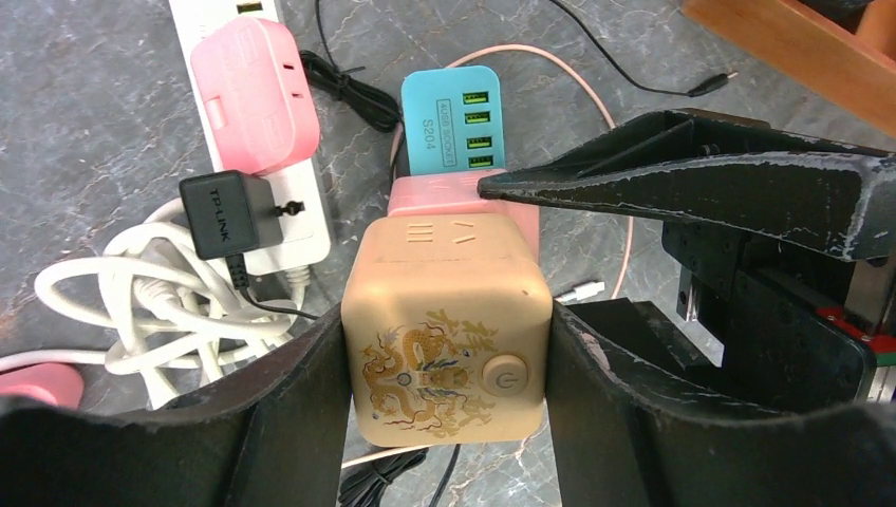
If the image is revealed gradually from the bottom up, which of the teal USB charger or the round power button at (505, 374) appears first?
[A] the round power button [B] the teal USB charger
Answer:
[A] the round power button
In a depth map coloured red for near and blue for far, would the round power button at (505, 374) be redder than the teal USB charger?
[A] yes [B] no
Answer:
[A] yes
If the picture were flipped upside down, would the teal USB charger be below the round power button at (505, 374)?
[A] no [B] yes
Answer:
[B] yes
